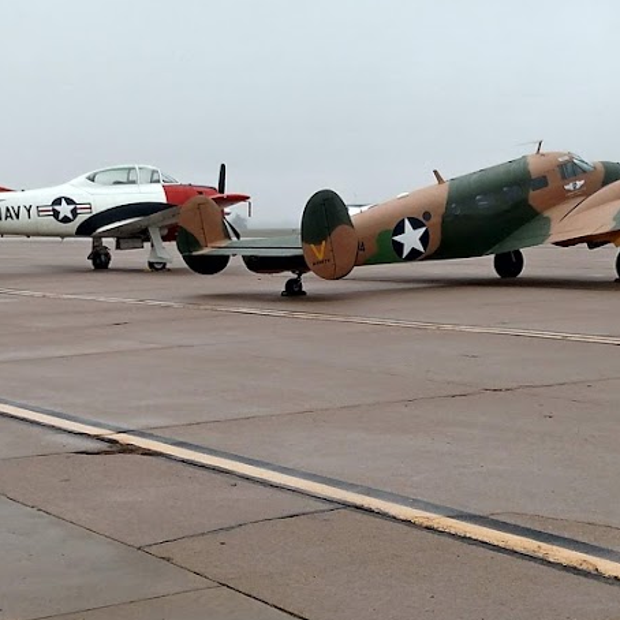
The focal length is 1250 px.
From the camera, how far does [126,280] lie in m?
29.2

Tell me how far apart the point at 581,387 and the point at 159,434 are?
391 cm

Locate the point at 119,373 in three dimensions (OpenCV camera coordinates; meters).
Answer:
(-1.95, 0.65, 12.90)

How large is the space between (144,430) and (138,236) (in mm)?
24007

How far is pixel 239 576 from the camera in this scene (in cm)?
558

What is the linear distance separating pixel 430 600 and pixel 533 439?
3684 mm

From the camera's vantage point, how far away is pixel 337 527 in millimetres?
6441

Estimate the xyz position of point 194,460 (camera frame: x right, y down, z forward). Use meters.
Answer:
(-0.76, 0.99, 8.26)

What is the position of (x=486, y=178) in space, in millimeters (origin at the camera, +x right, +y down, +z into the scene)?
(3384, -2521, 23701)

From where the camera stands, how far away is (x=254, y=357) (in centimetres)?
1392

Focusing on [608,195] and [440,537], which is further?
[608,195]

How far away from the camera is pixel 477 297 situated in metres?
21.5

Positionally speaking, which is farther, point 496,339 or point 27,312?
point 27,312

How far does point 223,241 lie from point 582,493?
17.3m

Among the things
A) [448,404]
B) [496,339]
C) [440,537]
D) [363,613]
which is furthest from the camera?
[496,339]

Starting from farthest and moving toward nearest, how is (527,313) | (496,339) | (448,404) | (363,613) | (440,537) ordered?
(527,313) → (496,339) → (448,404) → (440,537) → (363,613)

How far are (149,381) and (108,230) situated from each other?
68.8 feet

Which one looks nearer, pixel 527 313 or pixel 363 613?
pixel 363 613

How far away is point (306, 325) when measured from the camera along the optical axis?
17408mm

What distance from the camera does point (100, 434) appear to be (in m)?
9.33

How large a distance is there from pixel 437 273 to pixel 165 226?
772cm

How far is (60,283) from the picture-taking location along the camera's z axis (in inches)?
1144

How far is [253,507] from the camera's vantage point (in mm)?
6915
